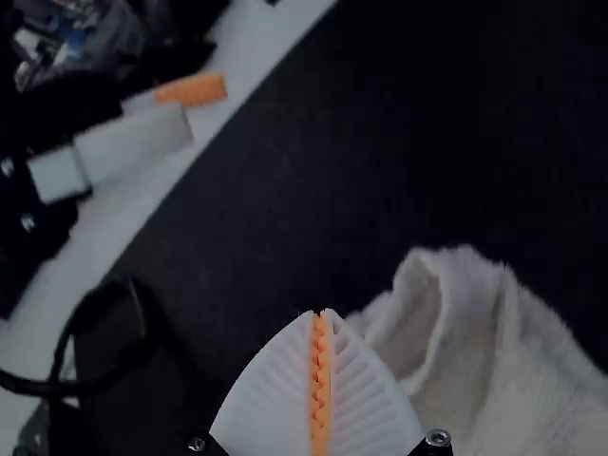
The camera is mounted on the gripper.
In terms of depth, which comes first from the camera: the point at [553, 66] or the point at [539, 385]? The point at [539, 385]
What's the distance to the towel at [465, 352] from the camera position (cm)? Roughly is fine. 20 cm
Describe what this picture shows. A gripper with white ribbed fingers and orange inner edges is over a dark surface next to a crumpled whitish cloth, with a black cable and some blurry equipment on the left.
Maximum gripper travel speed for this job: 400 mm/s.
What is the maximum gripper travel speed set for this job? The maximum gripper travel speed is 400 mm/s.
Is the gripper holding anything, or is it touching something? The gripper's fingers are closed together with nothing visible held between them, and it's unclear whether they touch the white cloth beside them.
